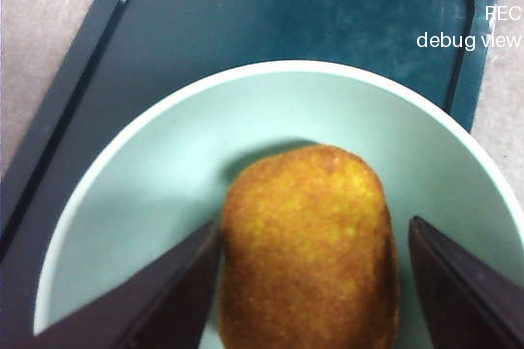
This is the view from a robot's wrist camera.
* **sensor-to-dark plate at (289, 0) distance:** 195 millimeters
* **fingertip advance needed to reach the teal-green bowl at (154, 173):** 9 millimeters
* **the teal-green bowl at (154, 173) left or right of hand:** left
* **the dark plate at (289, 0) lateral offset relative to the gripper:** left by 13 millimeters
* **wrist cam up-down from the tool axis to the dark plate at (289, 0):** up by 55 millimeters
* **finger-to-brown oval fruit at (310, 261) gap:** 9 millimeters
